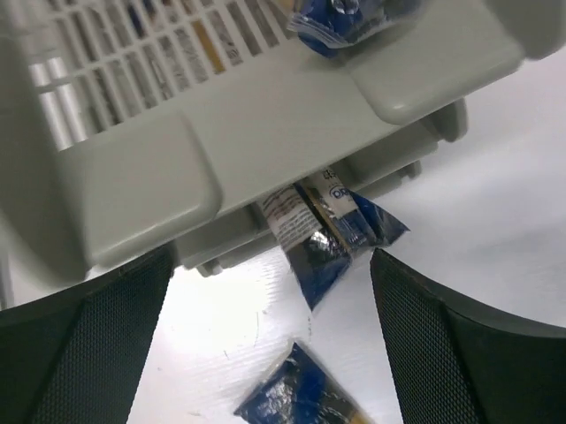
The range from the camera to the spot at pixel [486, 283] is 343 mm.
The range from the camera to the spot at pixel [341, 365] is 347 mm.
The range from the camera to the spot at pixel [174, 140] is 166 mm.
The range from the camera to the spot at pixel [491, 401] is 65 mm.
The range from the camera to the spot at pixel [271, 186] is 151 mm.
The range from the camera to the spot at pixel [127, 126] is 174 mm.
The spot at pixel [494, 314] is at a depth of 79 mm.
